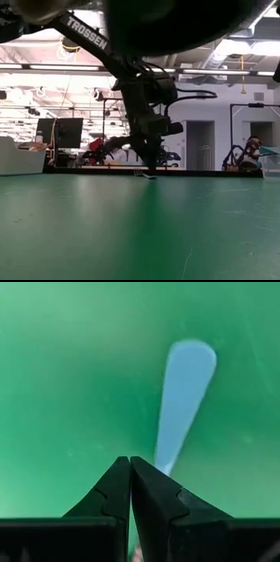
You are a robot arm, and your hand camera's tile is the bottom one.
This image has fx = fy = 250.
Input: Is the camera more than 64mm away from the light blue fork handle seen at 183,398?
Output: yes
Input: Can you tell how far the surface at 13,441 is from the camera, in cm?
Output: About 12.9cm.
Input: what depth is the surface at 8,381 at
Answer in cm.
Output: It's 11.9cm away.
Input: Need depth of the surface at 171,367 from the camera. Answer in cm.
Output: Close to 10.3cm.
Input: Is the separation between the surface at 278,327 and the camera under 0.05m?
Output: no
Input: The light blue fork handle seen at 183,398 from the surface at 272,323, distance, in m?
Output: That's roughly 0.040m.
